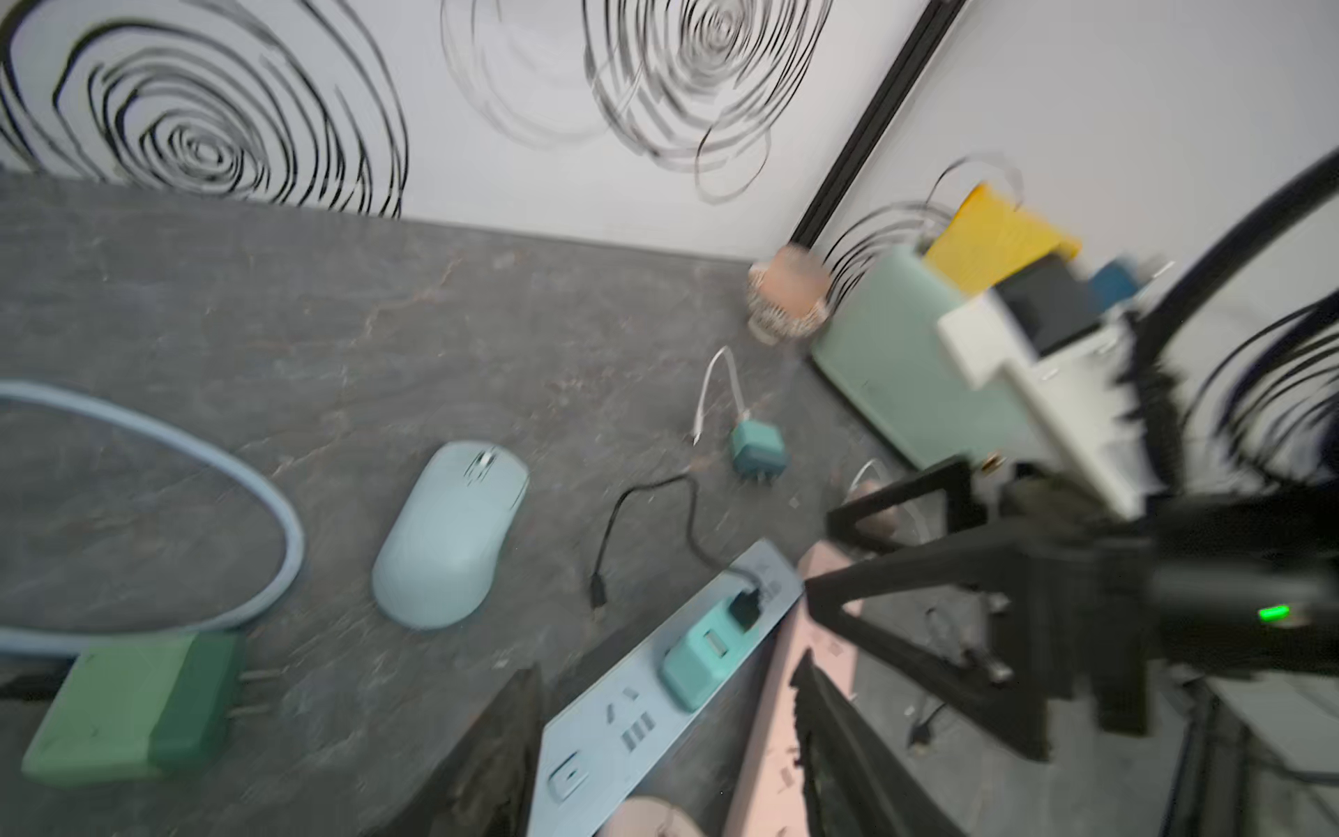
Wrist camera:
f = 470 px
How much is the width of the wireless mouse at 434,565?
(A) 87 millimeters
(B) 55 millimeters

(B)

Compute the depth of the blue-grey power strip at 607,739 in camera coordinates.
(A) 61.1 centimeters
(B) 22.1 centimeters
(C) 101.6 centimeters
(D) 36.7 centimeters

(B)

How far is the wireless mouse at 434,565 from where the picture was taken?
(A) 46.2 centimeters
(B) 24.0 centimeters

(B)

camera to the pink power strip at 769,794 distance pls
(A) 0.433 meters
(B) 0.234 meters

(B)

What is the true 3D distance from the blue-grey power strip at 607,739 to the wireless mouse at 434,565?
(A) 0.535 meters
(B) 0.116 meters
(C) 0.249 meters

(B)

